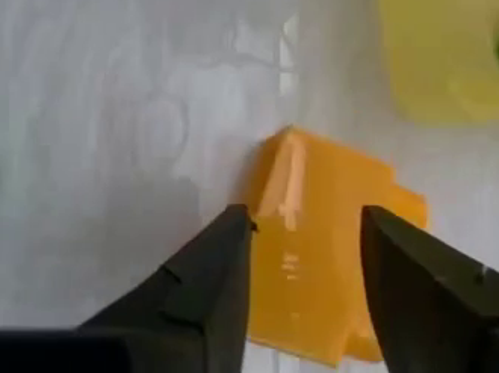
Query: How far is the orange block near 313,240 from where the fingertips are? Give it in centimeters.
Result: I'd put it at 3.0 centimeters.
